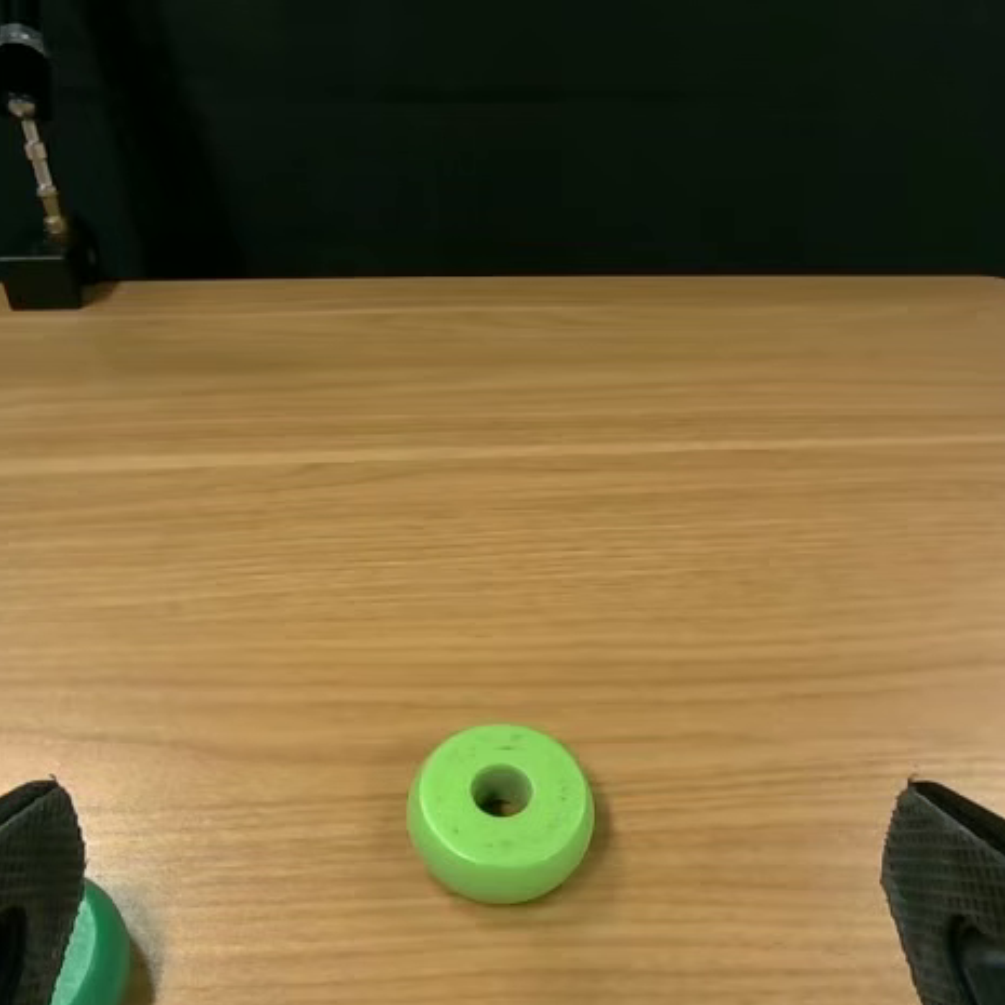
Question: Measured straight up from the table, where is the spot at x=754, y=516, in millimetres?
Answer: approximately 0 mm

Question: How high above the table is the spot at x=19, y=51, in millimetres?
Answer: approximately 141 mm

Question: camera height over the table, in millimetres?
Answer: approximately 227 mm

